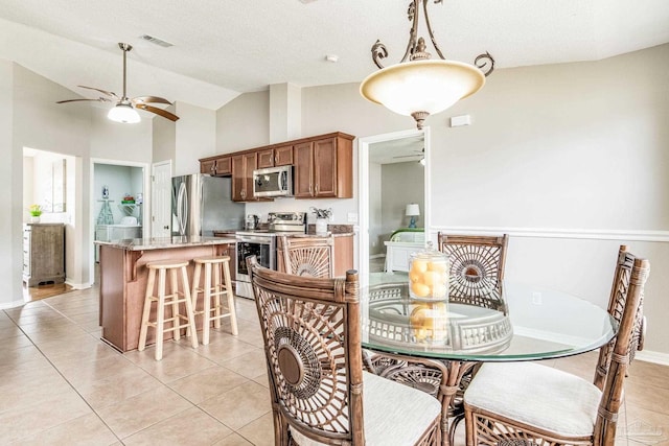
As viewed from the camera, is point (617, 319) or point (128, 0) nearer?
point (617, 319)

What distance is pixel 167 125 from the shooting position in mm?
6090

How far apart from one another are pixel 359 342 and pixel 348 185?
3625 millimetres

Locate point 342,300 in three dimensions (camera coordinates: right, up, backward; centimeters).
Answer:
(2, -20, -89)

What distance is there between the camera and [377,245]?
8.73 metres

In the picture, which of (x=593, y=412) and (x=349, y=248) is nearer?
(x=593, y=412)

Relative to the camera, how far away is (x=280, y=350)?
43.1 inches

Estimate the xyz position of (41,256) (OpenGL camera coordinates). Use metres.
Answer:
(-4.68, -0.53, -5.52)

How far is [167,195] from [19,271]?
231 centimetres

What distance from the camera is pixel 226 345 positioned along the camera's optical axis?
121 inches

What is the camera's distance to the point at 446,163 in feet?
12.2

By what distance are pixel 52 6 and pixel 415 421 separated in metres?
4.47

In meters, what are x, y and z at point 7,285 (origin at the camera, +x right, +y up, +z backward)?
(-4.12, -0.79, -4.36)

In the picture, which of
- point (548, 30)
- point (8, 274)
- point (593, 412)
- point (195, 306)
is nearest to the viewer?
point (593, 412)

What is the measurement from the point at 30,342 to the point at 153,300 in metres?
1.32

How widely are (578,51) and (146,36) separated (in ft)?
13.6

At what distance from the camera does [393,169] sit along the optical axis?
29.5 ft

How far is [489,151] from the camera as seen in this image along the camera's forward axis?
3.44 m

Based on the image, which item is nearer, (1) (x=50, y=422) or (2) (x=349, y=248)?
(1) (x=50, y=422)

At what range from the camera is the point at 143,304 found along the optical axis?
3016 millimetres

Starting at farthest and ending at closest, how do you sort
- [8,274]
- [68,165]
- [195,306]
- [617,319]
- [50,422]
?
1. [68,165]
2. [8,274]
3. [195,306]
4. [50,422]
5. [617,319]

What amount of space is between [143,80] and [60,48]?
1.04 metres

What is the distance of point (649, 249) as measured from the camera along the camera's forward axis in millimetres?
2752
